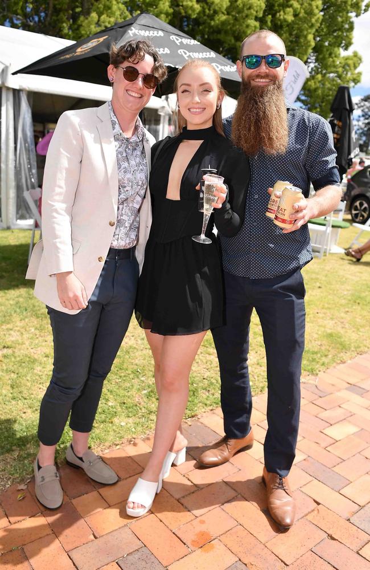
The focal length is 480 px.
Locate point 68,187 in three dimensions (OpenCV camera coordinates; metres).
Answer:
(-0.52, -0.43, 2.10)

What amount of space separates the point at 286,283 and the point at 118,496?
1.43 meters

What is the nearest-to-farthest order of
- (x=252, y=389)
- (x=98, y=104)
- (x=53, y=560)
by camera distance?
(x=53, y=560)
(x=252, y=389)
(x=98, y=104)

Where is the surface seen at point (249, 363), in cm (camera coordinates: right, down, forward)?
(59, 72, 434)

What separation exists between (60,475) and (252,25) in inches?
784

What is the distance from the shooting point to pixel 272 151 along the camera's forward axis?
2.26 meters

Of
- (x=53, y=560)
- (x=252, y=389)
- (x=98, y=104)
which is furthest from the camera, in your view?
(x=98, y=104)

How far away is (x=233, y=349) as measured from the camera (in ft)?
8.98

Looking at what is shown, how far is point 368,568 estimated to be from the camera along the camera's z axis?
2191mm

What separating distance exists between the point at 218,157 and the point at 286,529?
187 cm

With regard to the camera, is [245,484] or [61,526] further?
[245,484]

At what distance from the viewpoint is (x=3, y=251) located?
25.7ft

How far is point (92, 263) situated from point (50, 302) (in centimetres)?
28

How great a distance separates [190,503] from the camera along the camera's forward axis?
253cm

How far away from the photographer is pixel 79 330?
2275 mm

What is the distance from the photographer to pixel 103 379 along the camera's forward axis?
2553 mm

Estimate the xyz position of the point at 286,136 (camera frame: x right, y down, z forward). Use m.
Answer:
(0.48, -0.70, 2.26)

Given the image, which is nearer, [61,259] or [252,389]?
[61,259]

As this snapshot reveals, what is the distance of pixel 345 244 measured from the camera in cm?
1094

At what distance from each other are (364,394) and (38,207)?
15.8 ft

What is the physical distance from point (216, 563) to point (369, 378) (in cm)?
260

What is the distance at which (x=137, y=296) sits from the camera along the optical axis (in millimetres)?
2465

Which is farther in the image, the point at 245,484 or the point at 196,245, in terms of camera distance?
the point at 245,484
